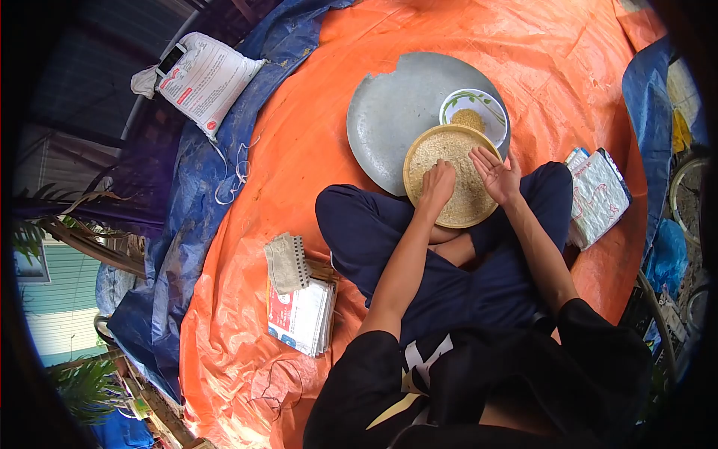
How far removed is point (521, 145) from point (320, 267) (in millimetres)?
734

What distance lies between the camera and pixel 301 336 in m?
0.640

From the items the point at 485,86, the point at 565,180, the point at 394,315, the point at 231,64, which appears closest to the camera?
the point at 394,315

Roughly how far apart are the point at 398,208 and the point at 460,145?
0.238 m

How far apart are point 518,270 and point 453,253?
0.603 feet

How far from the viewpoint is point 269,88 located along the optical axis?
0.760 meters

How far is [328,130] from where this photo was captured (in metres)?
0.722

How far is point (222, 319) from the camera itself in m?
0.796

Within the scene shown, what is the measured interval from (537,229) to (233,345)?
3.870ft

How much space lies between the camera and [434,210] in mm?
461

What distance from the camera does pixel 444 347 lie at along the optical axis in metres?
0.326

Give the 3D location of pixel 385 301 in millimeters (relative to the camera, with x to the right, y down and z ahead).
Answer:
(30, 144, 373)

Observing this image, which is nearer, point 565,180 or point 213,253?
point 565,180

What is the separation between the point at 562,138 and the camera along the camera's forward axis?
51.7 cm

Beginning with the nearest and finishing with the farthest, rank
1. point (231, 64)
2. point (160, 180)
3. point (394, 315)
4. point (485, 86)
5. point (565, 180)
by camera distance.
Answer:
point (394, 315)
point (565, 180)
point (485, 86)
point (231, 64)
point (160, 180)

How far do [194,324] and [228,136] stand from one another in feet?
3.011

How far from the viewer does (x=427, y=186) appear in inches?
19.70

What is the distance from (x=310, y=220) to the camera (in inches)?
28.94

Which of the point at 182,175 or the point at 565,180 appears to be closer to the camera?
the point at 565,180

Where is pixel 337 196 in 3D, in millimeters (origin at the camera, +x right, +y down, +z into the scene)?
(-69, -49, 541)

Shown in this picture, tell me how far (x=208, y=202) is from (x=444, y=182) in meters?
0.904

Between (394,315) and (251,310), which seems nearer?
(394,315)

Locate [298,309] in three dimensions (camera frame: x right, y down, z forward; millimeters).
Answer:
(-211, 283, 646)
